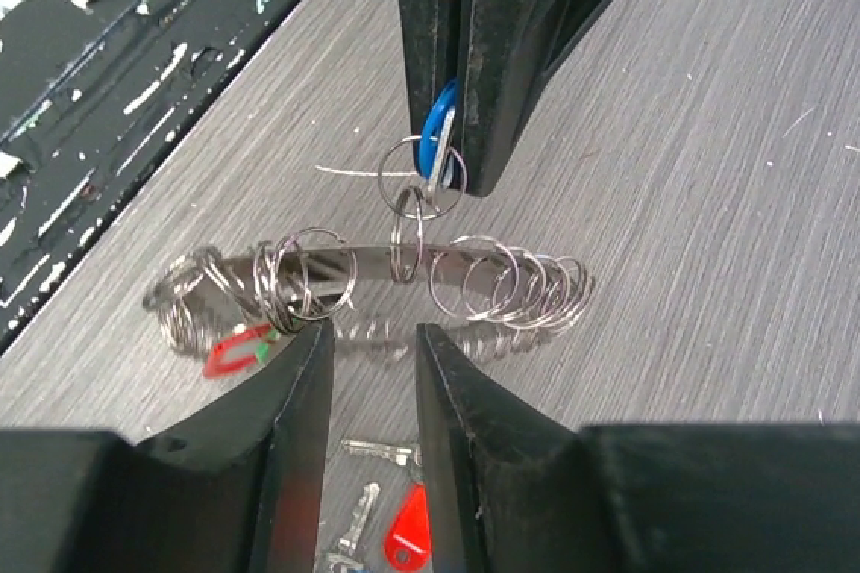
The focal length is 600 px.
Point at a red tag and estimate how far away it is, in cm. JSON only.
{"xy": [408, 538], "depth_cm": 26.7}
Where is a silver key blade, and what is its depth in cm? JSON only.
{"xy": [348, 544], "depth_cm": 26.5}
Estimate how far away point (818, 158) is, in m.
0.375
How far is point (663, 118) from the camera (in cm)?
36.0
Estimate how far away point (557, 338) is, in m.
0.308
